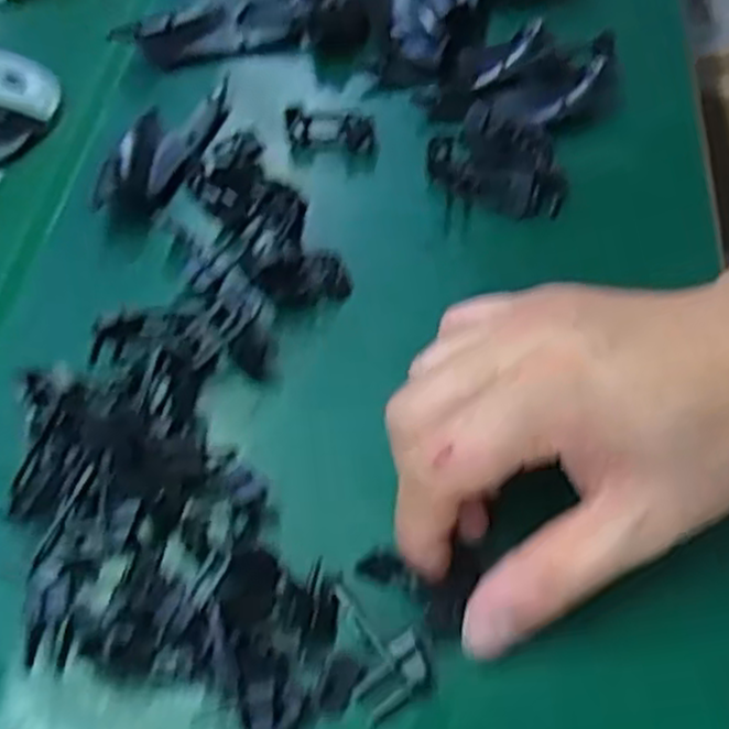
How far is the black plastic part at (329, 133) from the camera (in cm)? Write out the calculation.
Endpoints: (285, 126), (375, 134)
Physical span: about 4.4 cm
Apparent span = sqrt((375 - 285)^2 + (134 - 126)^2) = 90 px
Focal length: about 870 px
Depth = focal length * physical span / apparent span = 870 * 4.4 / 90 = 42.5 cm
